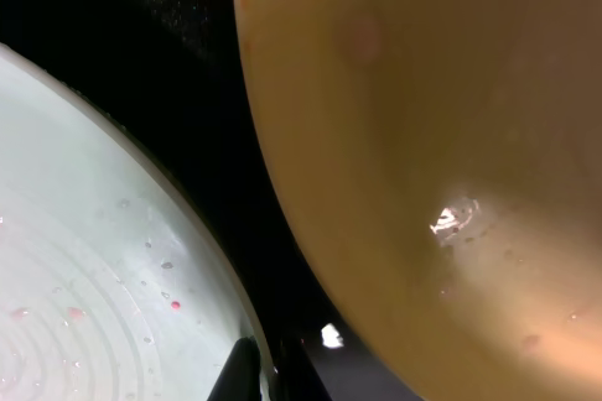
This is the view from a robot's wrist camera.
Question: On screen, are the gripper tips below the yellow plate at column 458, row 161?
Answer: yes

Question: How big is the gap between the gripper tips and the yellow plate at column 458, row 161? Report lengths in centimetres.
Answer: 6.3 centimetres

